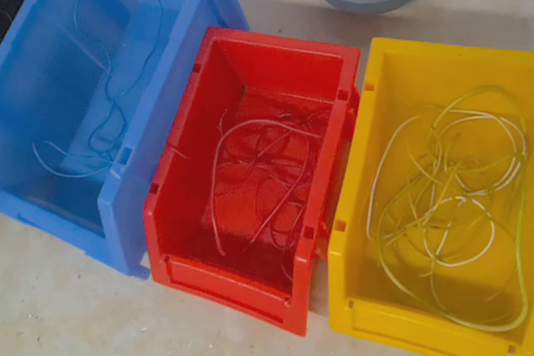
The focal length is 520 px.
### Does the red bin at (242,198) measure less than 9 cm from side to side? Yes or no?
No

### Please report the distance between the lens and the yellow bin at (419,78).
36.2 cm

### How far is the red bin at (242,198) from me, looking through this camera?
42.0 cm

### What's the depth of the blue bin at (65,123) in this frame?
47.1 cm

